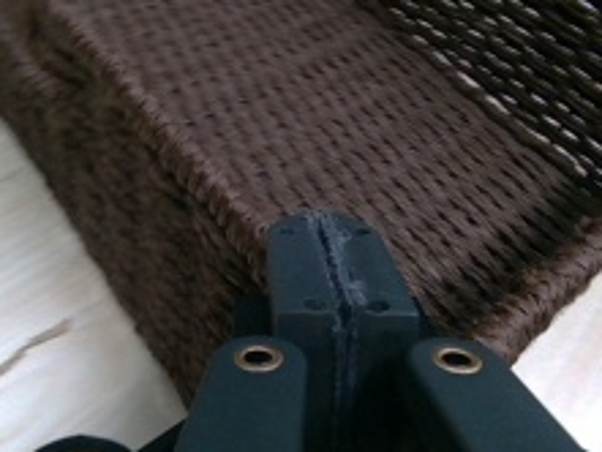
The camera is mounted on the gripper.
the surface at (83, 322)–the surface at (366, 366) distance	18.3 cm
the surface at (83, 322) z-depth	23.4 cm
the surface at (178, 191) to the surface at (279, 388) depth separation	8.9 cm
